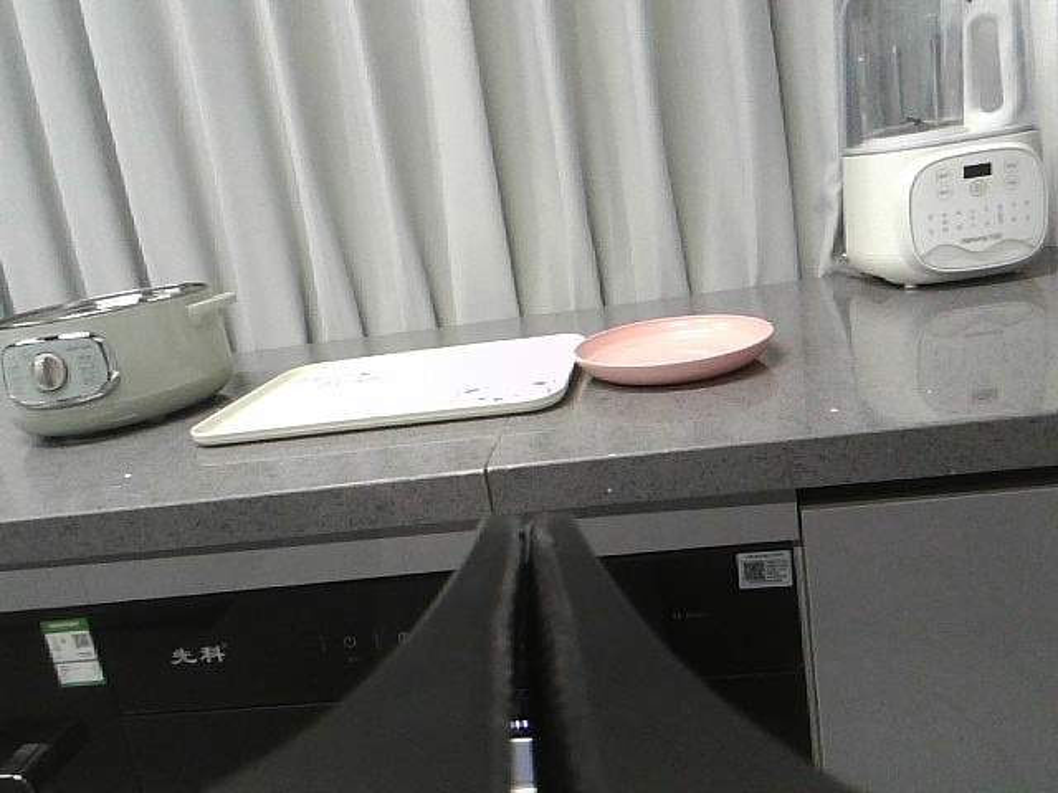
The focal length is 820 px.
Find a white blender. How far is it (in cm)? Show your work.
Pixel: (943, 166)
Edge pixels: (844, 143), (1039, 140)
Size in the image = sqrt((1039 - 844)^2 + (143 - 140)^2) = 195 px
Physical size: about 22.5 cm
Distance from the camera = focal length * physical size / size in the image = 820 * 22.5 / 195 = 94.6 cm
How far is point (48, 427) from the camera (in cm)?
87.2
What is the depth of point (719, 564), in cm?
62.9
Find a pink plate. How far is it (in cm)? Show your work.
Pixel: (703, 337)
Edge pixels: (576, 357), (767, 343)
Size in the image = sqrt((767 - 576)^2 + (357 - 343)^2) = 192 px
Physical size: about 18.9 cm
Distance from the camera = focal length * physical size / size in the image = 820 * 18.9 / 192 = 80.7 cm
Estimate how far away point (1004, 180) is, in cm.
91.5
